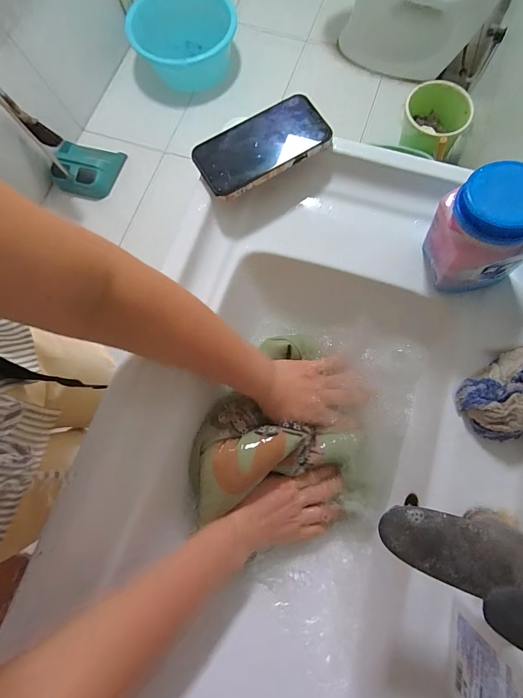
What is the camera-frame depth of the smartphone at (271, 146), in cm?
40.8
